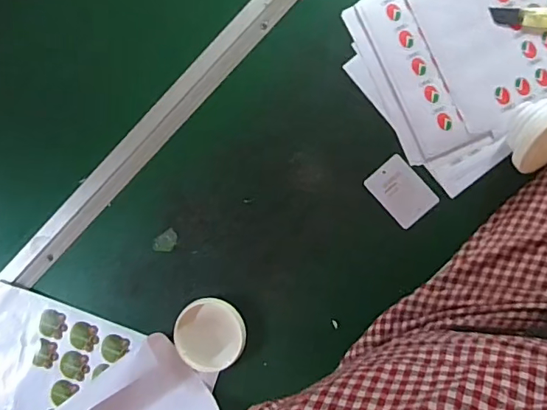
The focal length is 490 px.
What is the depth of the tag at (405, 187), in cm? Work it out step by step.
Opposite edges: (379, 167), (423, 216)
Actual size ≈ 7.2 cm
Apparent size = √((423 - 379)² + (216 - 167)²) = 66 px
Depth = focal length · actual size / apparent size = 490 · 7.2 / 66 = 53.5 cm
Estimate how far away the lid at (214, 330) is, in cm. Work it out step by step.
Opposite edges: (209, 297), (209, 373)
Actual size ≈ 8.6 cm
Apparent size = 373 - 297 = 76 px
Depth = focal length · actual size / apparent size = 490 · 8.6 / 76 = 55.4 cm
